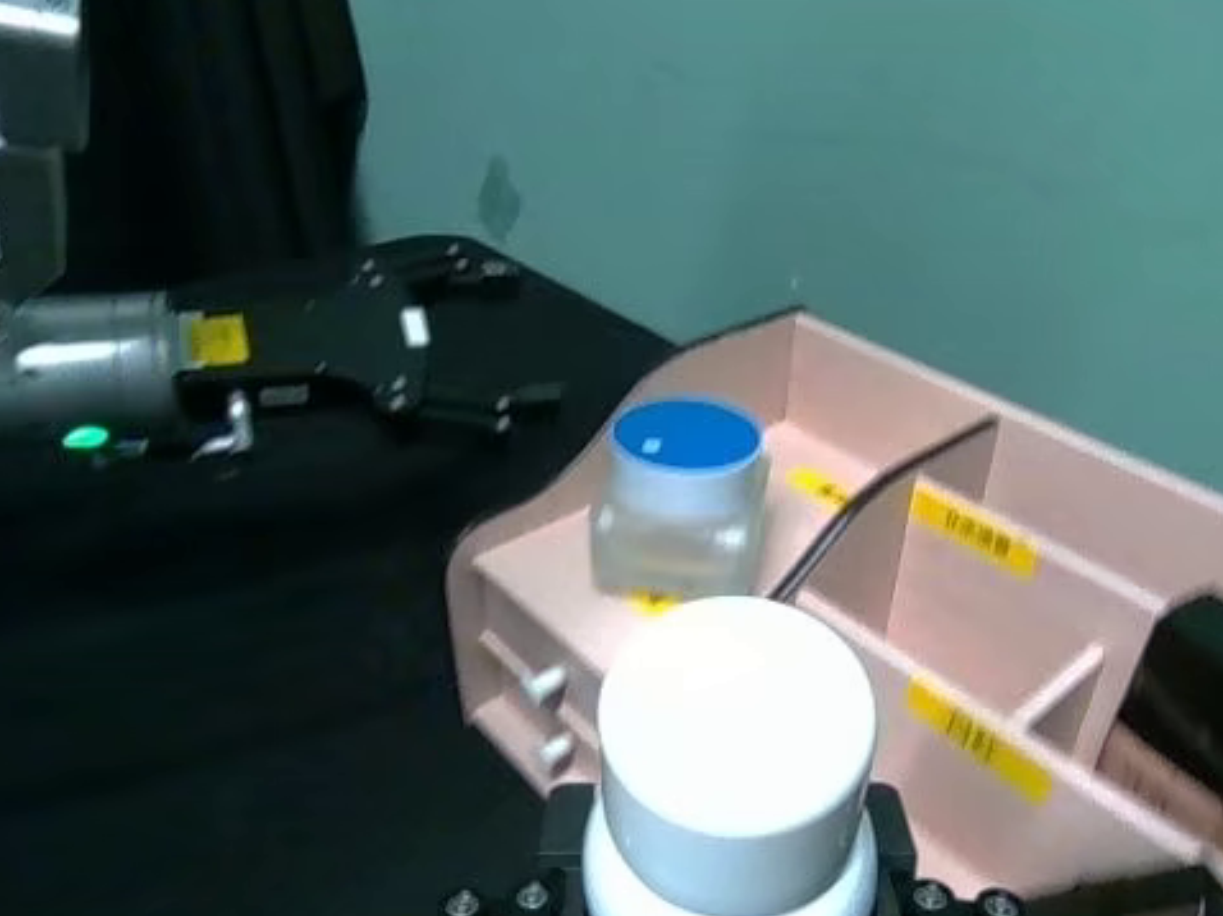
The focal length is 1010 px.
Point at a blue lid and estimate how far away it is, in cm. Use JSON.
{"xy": [674, 433], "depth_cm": 35.1}
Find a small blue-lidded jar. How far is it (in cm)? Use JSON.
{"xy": [679, 510], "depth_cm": 33.8}
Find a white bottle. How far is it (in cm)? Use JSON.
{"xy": [730, 848], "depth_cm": 11.6}
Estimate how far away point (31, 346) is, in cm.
36.0
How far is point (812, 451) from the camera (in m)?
0.454
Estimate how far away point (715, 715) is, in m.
0.126
